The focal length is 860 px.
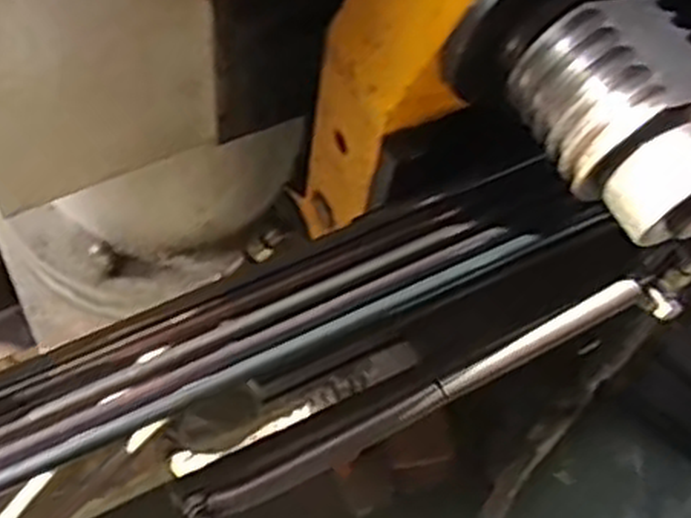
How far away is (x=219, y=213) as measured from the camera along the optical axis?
836mm

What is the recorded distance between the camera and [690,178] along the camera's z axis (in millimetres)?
388

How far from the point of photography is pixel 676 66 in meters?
0.41

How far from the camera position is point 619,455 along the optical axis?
153.3 cm

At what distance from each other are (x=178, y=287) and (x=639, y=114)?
54.1cm

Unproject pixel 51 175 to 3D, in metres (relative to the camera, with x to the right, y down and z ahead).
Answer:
(-0.206, -0.059, 0.593)

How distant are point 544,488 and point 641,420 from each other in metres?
0.21

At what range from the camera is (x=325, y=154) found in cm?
59.0

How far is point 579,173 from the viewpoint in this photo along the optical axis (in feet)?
1.41

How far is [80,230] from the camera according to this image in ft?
2.92

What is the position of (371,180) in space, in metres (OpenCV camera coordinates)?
(0.016, -0.049, 0.537)

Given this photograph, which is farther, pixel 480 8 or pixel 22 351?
pixel 22 351

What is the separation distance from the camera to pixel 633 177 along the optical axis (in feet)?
1.32

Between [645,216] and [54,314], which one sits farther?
[54,314]

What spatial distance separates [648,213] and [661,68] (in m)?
0.07

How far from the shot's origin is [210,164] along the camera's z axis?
78.4 cm

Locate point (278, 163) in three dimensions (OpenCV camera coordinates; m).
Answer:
(-0.063, -0.089, 0.793)

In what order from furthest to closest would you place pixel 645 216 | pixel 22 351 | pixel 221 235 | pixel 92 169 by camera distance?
1. pixel 22 351
2. pixel 221 235
3. pixel 92 169
4. pixel 645 216

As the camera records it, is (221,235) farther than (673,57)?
Yes

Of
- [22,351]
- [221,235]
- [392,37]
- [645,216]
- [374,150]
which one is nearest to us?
[645,216]

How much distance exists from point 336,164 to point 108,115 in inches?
6.44

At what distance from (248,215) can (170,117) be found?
0.754ft

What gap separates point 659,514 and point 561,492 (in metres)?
0.17
